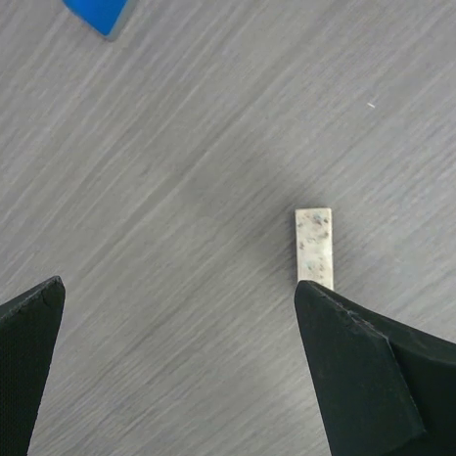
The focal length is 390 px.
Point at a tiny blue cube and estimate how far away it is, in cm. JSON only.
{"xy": [107, 15], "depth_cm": 24.7}
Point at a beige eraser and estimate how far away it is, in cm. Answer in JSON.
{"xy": [313, 222], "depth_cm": 22.4}
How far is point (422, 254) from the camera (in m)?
0.22
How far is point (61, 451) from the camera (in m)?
0.30
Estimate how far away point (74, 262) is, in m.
0.29
